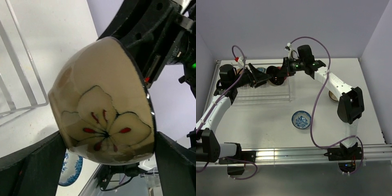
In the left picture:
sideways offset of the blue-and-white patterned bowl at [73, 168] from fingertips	4.3 inches to the left
